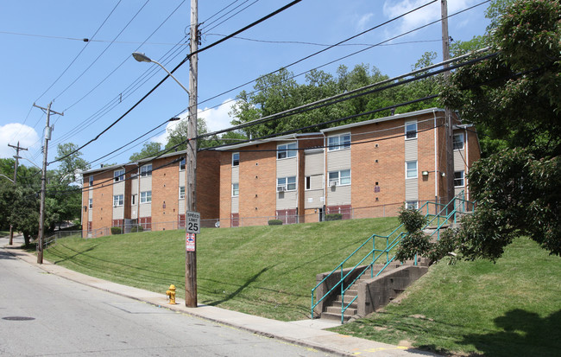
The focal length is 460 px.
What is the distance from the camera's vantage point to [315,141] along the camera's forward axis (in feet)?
144

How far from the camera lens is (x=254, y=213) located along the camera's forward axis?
44.1 metres

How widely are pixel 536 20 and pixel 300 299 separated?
36.4 ft

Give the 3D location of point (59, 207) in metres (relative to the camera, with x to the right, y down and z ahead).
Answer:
(-34.95, 4.65, 73.00)

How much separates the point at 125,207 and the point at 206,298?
4278 cm

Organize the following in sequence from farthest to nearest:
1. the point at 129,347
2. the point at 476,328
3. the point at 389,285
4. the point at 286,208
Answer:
the point at 286,208, the point at 389,285, the point at 476,328, the point at 129,347

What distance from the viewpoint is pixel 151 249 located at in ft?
107

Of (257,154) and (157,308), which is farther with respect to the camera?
(257,154)

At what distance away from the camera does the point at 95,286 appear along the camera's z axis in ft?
72.5

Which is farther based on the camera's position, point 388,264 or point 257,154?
point 257,154

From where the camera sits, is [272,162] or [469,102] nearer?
[469,102]

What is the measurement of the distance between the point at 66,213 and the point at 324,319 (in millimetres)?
74968

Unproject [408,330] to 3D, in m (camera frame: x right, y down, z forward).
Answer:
(3.14, 3.73, 11.30)

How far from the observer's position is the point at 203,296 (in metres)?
18.4

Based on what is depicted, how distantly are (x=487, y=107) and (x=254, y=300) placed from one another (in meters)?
10.7

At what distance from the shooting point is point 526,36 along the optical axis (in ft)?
24.7

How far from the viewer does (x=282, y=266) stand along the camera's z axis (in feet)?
65.7

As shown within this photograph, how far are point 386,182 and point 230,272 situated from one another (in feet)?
60.3

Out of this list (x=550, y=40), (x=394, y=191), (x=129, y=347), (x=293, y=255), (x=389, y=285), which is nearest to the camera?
(x=550, y=40)

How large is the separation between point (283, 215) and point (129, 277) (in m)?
17.2

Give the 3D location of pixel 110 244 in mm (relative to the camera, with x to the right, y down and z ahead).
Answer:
(-14897, 5733, 40250)

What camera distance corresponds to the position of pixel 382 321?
482 inches

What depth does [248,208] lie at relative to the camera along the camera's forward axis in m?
44.6
